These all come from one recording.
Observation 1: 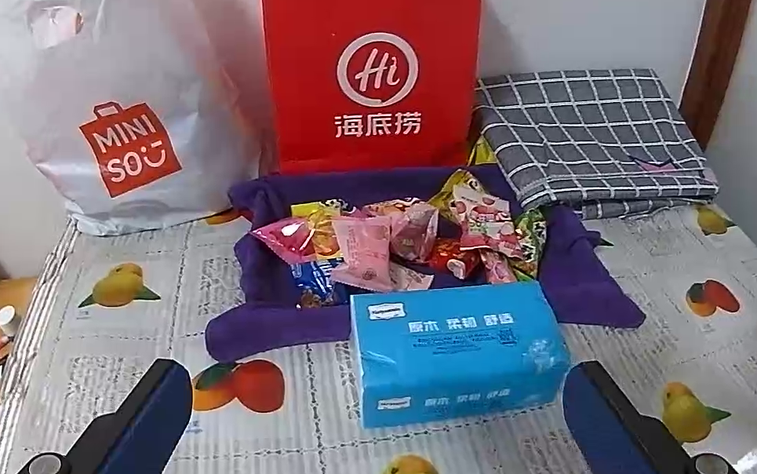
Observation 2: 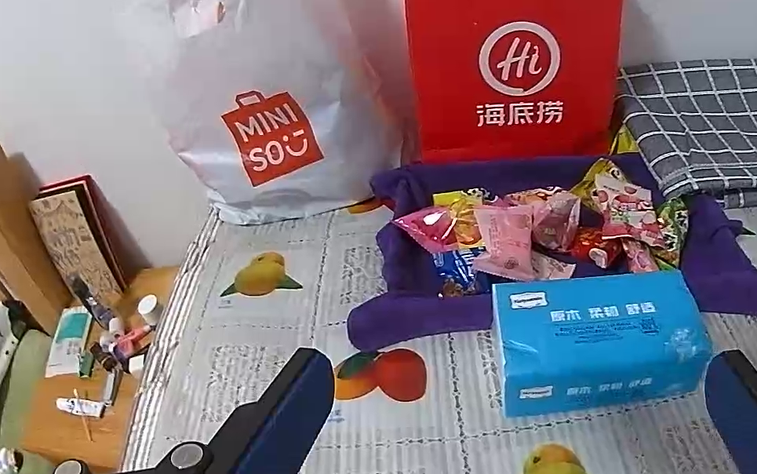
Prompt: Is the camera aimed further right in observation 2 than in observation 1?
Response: No.

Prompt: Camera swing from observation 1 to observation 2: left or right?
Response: Left.

